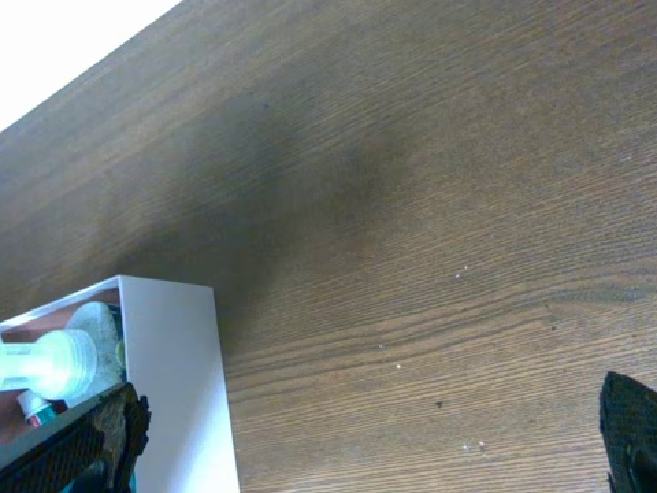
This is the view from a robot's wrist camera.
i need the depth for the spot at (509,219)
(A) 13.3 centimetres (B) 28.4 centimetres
(B) 28.4 centimetres

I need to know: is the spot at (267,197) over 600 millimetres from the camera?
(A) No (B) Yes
(A) No

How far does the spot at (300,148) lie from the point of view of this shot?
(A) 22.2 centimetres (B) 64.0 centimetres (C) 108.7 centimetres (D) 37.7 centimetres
(D) 37.7 centimetres

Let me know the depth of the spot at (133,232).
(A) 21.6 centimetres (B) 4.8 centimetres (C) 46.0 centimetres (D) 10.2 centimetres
(C) 46.0 centimetres

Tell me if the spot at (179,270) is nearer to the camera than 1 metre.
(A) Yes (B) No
(A) Yes

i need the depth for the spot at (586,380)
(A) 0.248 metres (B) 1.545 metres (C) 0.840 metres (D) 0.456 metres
(A) 0.248 metres

